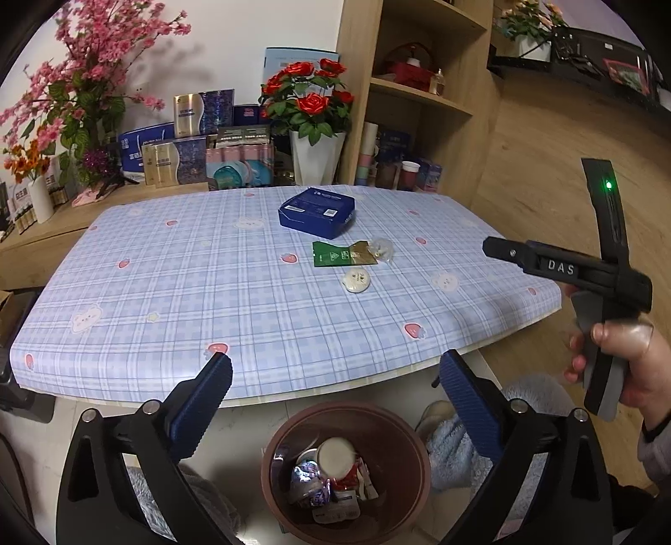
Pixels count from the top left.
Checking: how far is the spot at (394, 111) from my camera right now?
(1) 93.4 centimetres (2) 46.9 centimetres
(1) 93.4 centimetres
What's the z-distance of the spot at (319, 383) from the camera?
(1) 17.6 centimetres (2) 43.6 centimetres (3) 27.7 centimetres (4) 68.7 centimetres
(3) 27.7 centimetres
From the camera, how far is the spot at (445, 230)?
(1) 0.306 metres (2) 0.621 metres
(2) 0.621 metres
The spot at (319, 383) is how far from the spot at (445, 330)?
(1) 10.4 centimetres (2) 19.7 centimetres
(2) 19.7 centimetres
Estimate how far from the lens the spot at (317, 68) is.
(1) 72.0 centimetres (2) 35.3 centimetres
(1) 72.0 centimetres
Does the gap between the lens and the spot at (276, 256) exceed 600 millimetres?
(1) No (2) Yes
(1) No
